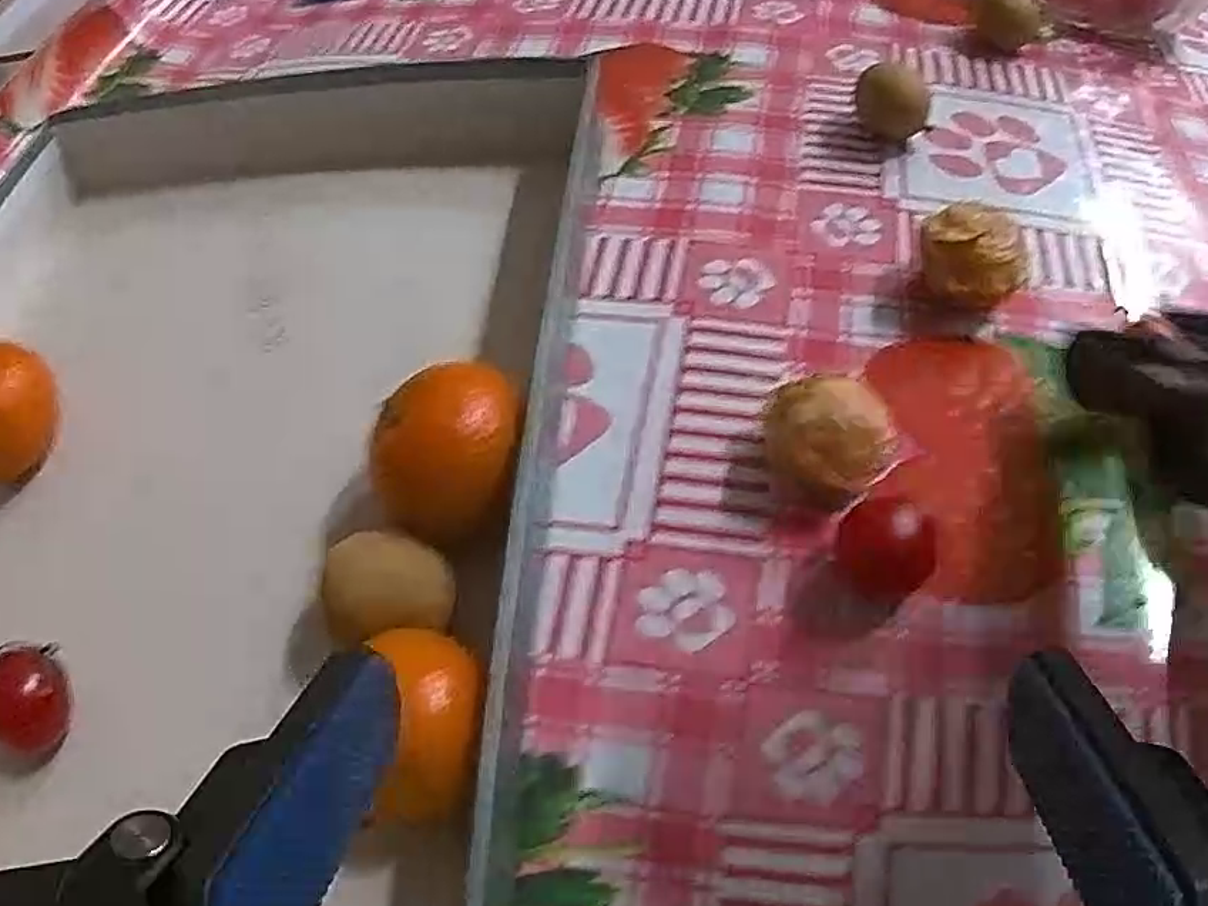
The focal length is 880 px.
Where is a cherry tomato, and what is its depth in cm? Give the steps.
Position in the image: (886, 539)
Edges: (885, 497), (885, 600)
Span in pixels = 600 - 497 = 103 px
True span ≈ 2.1 cm
Distance from the camera = focal length * true span / span in pixels = 880 * 2.1 / 103 = 17.9 cm
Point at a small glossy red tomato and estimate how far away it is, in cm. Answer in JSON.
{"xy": [23, 687], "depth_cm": 14.2}
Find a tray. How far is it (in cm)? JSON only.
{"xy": [230, 269], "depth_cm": 23.7}
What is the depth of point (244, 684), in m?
0.17
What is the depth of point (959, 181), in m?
0.26
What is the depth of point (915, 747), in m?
0.16
